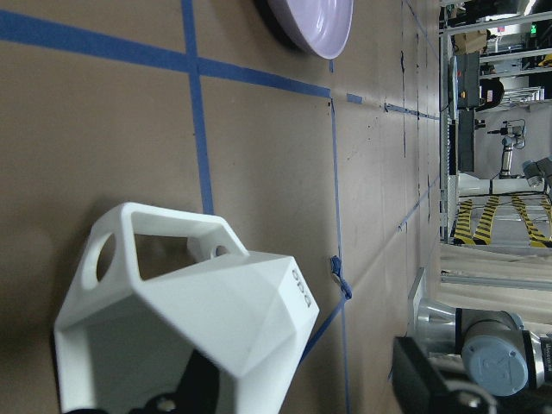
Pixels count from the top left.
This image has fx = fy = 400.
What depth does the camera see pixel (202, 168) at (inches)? 8.9
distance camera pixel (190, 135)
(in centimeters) 21.7
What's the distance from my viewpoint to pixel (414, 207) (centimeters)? 103.4
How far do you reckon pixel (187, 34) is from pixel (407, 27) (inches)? 32.7
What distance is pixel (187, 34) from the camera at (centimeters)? 21.4
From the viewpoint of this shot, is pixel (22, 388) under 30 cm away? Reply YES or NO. YES
